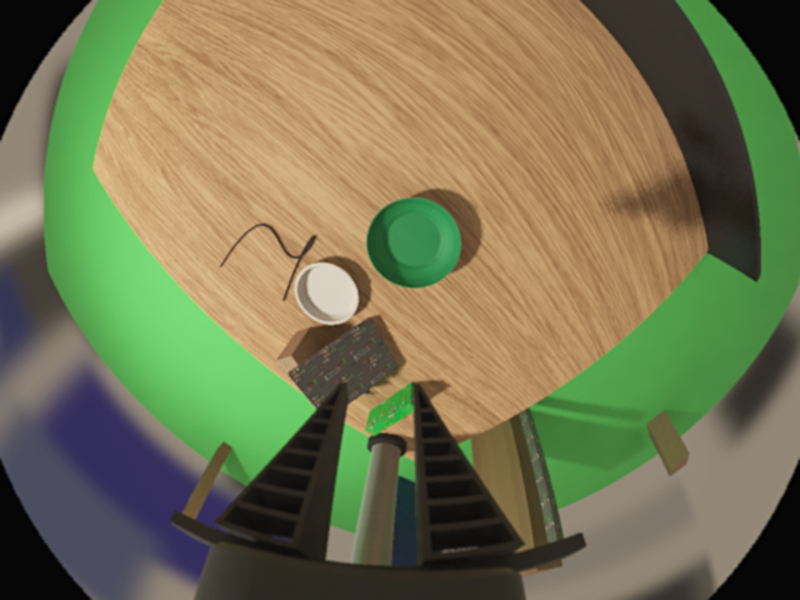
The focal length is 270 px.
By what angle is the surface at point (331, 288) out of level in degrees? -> 0
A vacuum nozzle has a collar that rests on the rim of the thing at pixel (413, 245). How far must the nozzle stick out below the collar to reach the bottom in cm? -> 2.2
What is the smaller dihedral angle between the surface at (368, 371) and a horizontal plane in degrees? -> 37
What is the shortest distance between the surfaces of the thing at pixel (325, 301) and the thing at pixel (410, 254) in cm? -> 4.2
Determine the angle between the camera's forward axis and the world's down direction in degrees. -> 28
